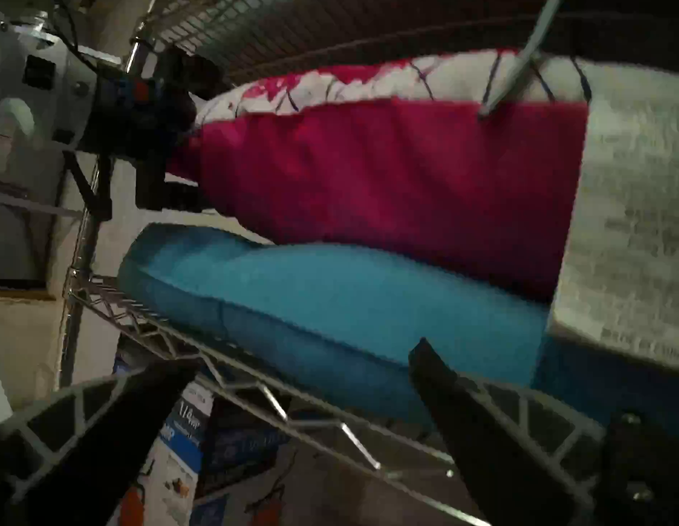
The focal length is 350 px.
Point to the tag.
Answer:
(652, 231)

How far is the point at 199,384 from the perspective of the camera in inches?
11.85

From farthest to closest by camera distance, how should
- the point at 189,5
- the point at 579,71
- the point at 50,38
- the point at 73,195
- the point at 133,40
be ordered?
the point at 73,195 → the point at 133,40 → the point at 189,5 → the point at 50,38 → the point at 579,71

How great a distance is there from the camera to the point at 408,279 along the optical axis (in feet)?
0.62

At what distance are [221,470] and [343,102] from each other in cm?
33.6

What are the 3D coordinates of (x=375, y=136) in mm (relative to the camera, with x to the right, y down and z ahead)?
(22, -74, 203)

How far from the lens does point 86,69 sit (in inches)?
8.03

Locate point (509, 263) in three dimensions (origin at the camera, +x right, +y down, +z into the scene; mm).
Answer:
(93, 0, 193)

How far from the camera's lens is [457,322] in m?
0.16

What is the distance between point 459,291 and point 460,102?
0.312 feet

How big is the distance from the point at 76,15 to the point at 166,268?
2.49 m

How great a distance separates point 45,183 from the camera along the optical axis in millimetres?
1578

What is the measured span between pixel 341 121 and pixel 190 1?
0.30 metres

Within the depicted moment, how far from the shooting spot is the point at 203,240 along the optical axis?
0.947ft

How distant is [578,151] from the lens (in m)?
0.14

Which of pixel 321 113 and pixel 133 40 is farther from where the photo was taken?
pixel 133 40

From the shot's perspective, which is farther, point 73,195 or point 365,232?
point 73,195

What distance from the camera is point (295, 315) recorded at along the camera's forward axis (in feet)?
0.63
